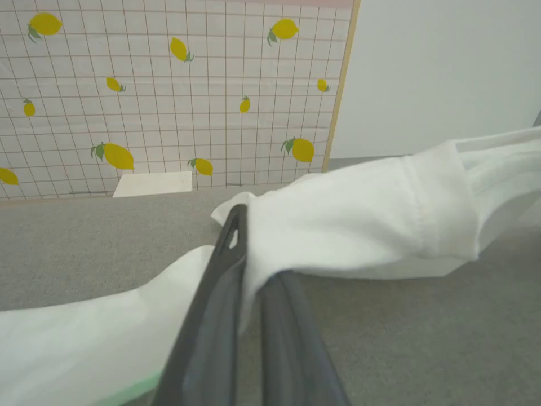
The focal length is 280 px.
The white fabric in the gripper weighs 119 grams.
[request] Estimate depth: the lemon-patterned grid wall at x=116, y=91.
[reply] about 70.4 centimetres
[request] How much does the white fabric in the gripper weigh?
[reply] The white fabric weighs 119 grams.
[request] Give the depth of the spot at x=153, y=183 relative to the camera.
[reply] about 81.9 centimetres
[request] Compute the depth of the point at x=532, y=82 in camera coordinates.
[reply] about 127.3 centimetres
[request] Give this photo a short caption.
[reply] Gripper lifting white fabric over a grey surface
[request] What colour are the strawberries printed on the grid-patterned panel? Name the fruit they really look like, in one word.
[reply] Lemons
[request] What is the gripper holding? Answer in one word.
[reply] Cloth
